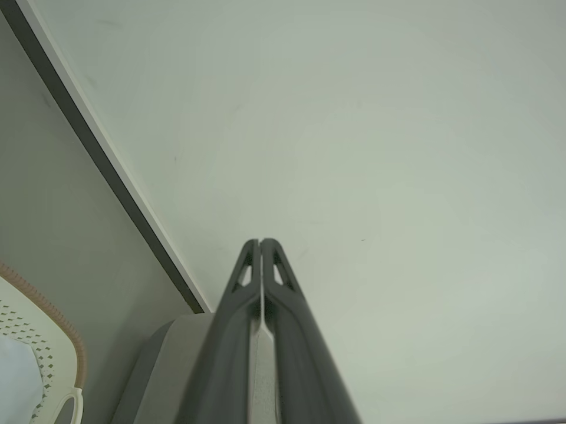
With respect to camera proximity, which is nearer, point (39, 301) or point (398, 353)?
point (39, 301)

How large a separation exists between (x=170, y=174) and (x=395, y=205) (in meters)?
0.55

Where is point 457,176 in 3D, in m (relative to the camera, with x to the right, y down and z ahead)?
(0.389, -0.079, 0.681)

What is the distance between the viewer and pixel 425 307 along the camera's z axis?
3.080 ft

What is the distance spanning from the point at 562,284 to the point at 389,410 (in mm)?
974

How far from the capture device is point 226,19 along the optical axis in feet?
1.66

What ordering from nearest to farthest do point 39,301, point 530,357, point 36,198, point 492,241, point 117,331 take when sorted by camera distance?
point 39,301 < point 36,198 < point 117,331 < point 492,241 < point 530,357

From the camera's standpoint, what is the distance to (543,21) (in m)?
0.51

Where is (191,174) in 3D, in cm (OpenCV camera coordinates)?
(-22.0, -9.1, 68.0)

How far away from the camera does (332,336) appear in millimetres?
1045

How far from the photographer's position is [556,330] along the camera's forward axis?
98.8 centimetres

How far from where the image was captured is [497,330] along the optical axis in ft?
3.27

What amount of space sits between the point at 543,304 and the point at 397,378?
599mm

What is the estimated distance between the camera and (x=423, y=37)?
0.53 m

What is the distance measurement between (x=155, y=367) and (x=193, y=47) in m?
0.66

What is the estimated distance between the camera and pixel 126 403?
1.775 feet

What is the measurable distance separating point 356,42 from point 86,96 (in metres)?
0.55

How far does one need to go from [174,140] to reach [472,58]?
23.65 inches

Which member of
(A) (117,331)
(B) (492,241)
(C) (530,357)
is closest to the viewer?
(A) (117,331)

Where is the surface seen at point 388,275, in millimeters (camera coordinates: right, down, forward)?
(305, 188, 861)

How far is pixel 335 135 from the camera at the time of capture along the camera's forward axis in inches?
24.68

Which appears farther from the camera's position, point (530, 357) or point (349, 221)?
point (530, 357)

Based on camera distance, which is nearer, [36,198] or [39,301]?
[39,301]
